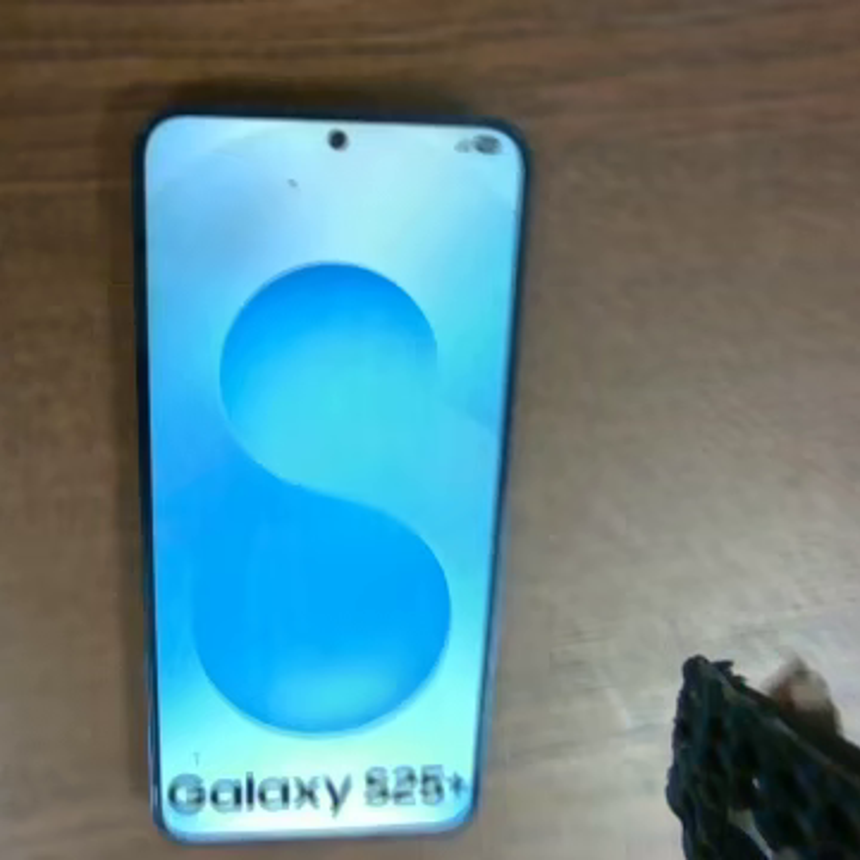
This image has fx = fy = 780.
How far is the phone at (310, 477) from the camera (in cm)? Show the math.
True size ≈ 7.6 cm
Opposite edges: (142, 477), (502, 477)
Apparent size = 502 − 142 = 360 px
Depth = focal length × true size / apparent size = 780 × 7.6 / 360 = 16.5 cm
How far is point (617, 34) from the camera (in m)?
0.158
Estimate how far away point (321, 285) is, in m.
0.154
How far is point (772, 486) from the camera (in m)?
0.183
